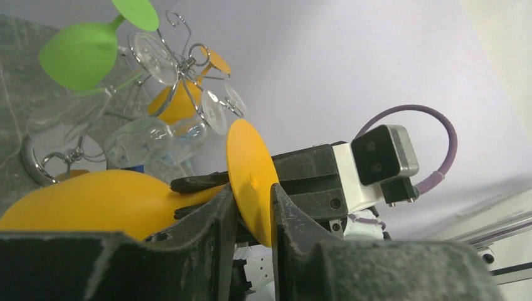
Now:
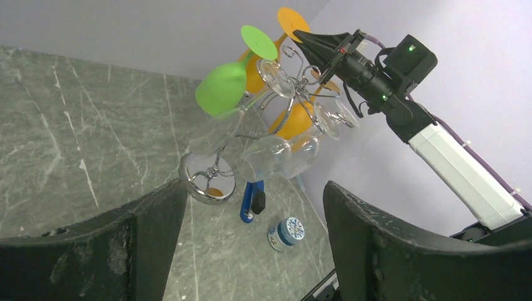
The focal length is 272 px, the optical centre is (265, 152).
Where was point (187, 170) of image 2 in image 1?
[34, 154]
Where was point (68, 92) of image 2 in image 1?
out of view
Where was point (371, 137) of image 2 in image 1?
[258, 116]
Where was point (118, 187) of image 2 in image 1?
out of view
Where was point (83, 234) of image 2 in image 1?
on the gripper
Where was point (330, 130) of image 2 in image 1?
[218, 122]
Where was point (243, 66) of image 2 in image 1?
[111, 31]
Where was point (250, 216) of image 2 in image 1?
hidden
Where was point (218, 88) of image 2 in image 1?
[75, 56]
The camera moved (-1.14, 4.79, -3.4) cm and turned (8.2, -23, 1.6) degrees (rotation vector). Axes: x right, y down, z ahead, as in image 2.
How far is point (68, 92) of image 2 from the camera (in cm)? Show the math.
In image 1: out of view, so can't triangulate
Depth: about 55.0 cm
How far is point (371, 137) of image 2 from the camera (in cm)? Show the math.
In image 1: (258, 116)
Lens distortion: small
Corrected for the turn = (258, 116) rotated by (-8.2, 23, -1.6) degrees = (371, 153)
Shift in y = 153 - 137 = 16 px
Pixels from centre = 153 - 152 = 1 px
Depth = (focal length * move down - pixels from centre * move ahead) / shift = (272 * 4.79 - 1 * (-3.4)) / 16 = (1302.88 - (-3.4)) / 16 = 1306.28 / 16 = 81.6 cm
